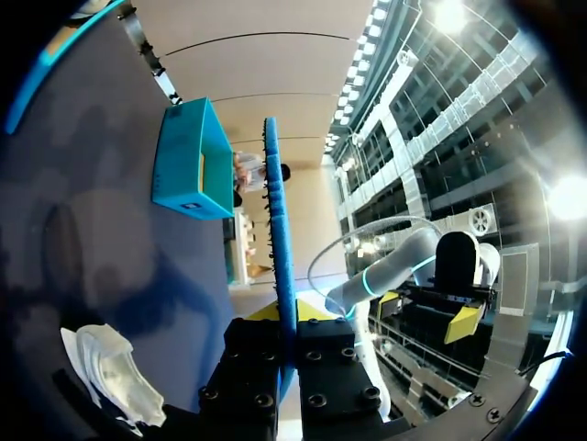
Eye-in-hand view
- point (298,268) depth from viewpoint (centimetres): 234
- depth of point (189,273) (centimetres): 57
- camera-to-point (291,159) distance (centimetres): 297
